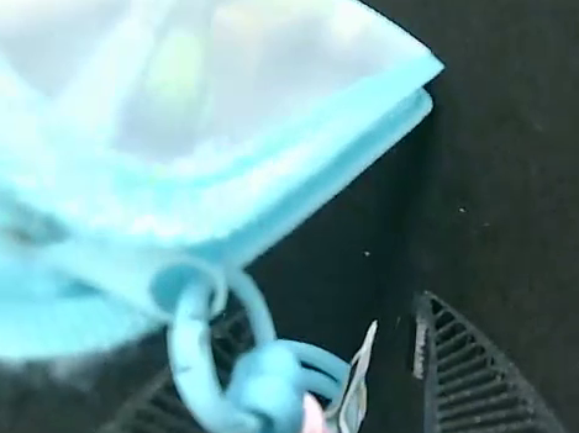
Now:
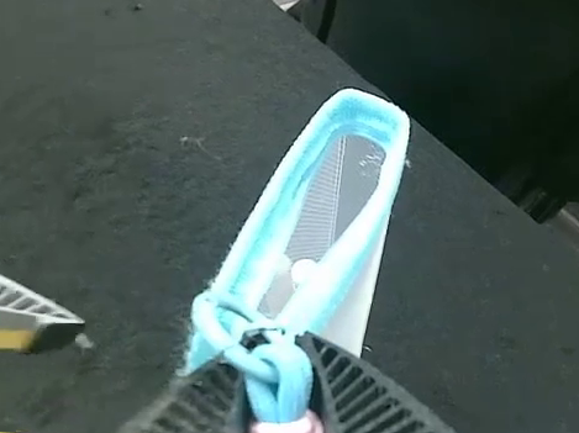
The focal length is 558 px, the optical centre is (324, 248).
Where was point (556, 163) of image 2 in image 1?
out of view
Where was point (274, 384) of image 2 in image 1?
moved
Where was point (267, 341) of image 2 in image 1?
moved
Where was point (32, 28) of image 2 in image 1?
out of view
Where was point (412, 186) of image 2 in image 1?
out of view
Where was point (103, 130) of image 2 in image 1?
out of view
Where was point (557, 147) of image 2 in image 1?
out of view
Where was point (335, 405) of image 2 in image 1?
on the gripper
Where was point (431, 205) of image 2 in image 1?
out of view
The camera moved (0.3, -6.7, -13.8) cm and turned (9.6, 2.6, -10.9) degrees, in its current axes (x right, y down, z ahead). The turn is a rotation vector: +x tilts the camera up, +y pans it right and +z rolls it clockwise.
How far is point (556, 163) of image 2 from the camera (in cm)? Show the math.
Match in image 1: out of view, so can't triangulate
Estimated depth ≈ 71.0 cm
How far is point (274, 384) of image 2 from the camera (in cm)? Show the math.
Match in image 1: it moved, so can't triangulate
Estimated depth ≈ 11.6 cm
